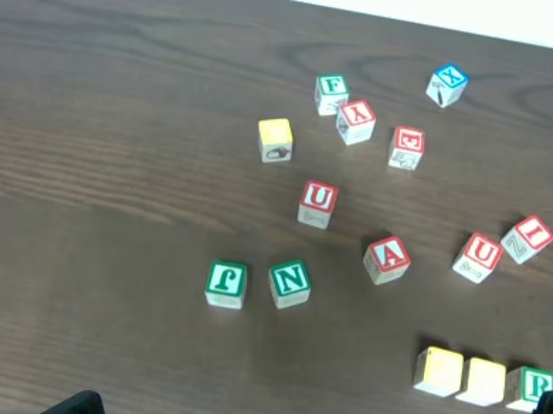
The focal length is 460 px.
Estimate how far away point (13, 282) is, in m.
0.395
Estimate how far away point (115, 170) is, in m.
0.453
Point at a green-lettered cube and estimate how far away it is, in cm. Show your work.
Pixel: (228, 275)
Endpoints: (222, 307), (230, 262)
Size in pixels = sqrt((230 - 222)**2 + (307 - 262)**2) = 46 px
Actual size ~ 3.8 cm
Depth = focal length * actual size / size in pixels = 460 * 3.8 / 46 = 38.0 cm
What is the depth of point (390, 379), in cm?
39.2
